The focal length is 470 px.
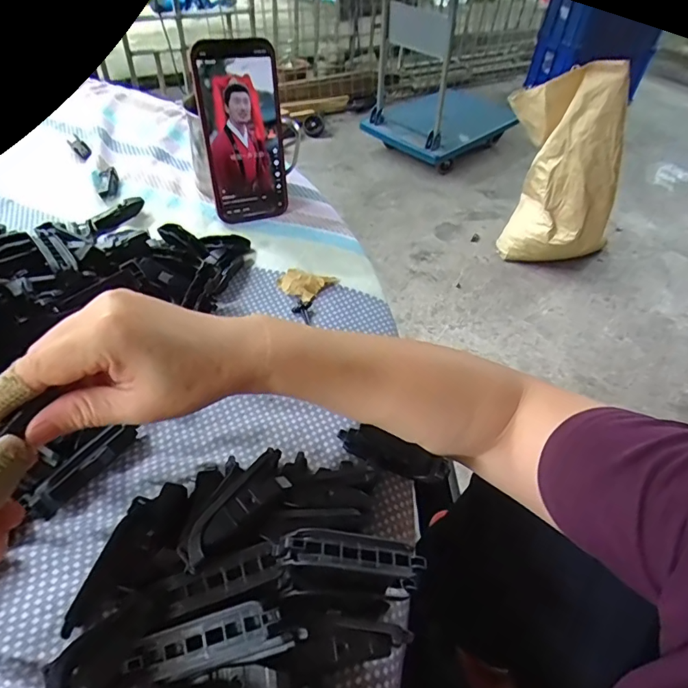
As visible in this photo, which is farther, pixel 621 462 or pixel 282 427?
pixel 282 427

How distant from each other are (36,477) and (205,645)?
0.15 meters

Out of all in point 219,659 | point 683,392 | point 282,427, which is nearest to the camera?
point 219,659

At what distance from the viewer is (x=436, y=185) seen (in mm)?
2256

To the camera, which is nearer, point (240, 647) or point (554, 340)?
point (240, 647)

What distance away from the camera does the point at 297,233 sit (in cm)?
49.3

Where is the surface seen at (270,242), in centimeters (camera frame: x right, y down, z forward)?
(-7.3, -10.1, 47.2)

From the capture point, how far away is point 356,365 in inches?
11.28

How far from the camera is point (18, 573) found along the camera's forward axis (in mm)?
259

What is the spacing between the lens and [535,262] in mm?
1880

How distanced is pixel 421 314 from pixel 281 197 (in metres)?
1.16

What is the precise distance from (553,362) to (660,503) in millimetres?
1373

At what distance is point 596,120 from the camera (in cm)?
148.4

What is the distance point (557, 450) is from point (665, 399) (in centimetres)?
141.3

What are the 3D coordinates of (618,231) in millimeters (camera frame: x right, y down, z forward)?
(1170, -478, 2022)

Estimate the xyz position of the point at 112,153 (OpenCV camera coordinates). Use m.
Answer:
(-0.277, -0.228, 0.568)

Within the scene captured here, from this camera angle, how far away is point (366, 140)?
2.42 meters

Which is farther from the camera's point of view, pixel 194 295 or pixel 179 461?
pixel 194 295

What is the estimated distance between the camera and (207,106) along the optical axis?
44.0 cm

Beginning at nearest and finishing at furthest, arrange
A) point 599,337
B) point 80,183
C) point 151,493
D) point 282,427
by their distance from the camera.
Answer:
1. point 151,493
2. point 282,427
3. point 80,183
4. point 599,337

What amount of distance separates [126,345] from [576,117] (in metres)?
1.72

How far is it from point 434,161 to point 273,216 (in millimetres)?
1935

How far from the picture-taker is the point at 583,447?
276 mm
